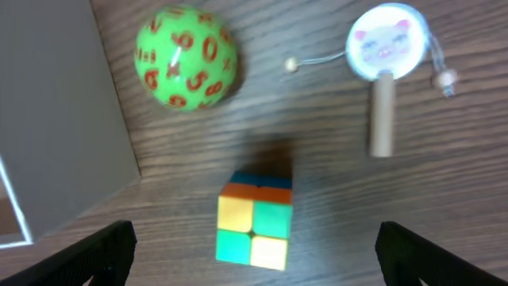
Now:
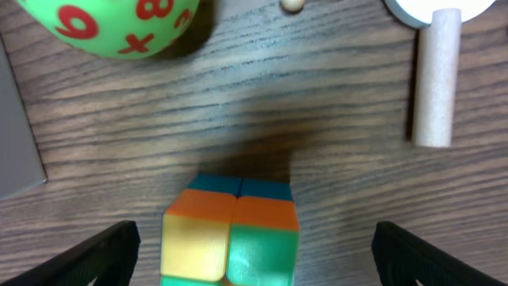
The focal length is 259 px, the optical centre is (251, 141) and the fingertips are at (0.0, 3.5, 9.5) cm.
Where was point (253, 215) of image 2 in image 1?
[266, 197]
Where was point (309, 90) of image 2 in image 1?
[303, 120]
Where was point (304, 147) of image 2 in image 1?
[300, 156]
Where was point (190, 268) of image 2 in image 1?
[233, 225]
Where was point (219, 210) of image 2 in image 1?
[248, 194]
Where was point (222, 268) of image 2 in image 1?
[250, 225]
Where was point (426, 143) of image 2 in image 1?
[376, 154]
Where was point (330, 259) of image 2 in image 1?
[321, 229]
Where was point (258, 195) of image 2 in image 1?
[270, 185]
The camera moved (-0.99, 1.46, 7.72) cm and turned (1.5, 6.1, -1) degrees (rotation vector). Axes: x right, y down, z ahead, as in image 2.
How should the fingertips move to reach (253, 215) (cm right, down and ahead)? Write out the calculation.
Same point in image 1: (266, 197)
Lens distortion: small
Without the rotation = (266, 197) rotated by (-1.5, -6.1, 1) degrees = (237, 204)
Disparity in x = 237 - 253 = -16 px
Pixels from centre = 237 - 251 = -14 px
Depth = (focal length × move right - pixels from centre × move ahead) / disparity = (259 × (-0.99) - (-14) × 7.72) / (-16) = (-256.41 - (-108.08)) / (-16) = -148.33 / (-16) = 9.3 cm
Right of the camera = (x - centre x) × depth / focal length = (253 - 251) × 9.3 / 259 = 0.1 cm
Down from the camera = (y - centre y) × depth / focal length = (215 - 141) × 9.3 / 259 = 2.7 cm
Offset = (right, down, depth) - fingertips = (0.1, 2.7, 9.3) - (0.0, 3.5, 9.5) = (0.1, -0.8, -0.2) cm
Between the fingers? yes
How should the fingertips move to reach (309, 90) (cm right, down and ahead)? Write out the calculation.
Same point in image 1: (303, 120)
Lens distortion: small
Without the rotation = (303, 120) rotated by (-1.5, -6.1, 1) degrees = (275, 128)
Disparity in y = 128 - 90 = 38 px
Pixels from centre = 128 - 141 = -13 px
Depth = (focal length × move down - pixels from centre × move ahead) / disparity = (259 × 1.46 - (-13) × 7.72) / 38 = (378.14 - (-100.36)) / 38 = 478.5 / 38 = 12.6 cm
Right of the camera = (x - centre x) × depth / focal length = (309 - 251) × 12.6 / 259 = 2.8 cm
Down from the camera = (y - centre y) × depth / focal length = (90 - 141) × 12.6 / 259 = -2.5 cm
Offset = (right, down, depth) - fingertips = (2.8, -2.5, 12.6) - (0.0, 3.5, 9.5) = (2.8, -6.0, 3.1) cm
Between the fingers? no
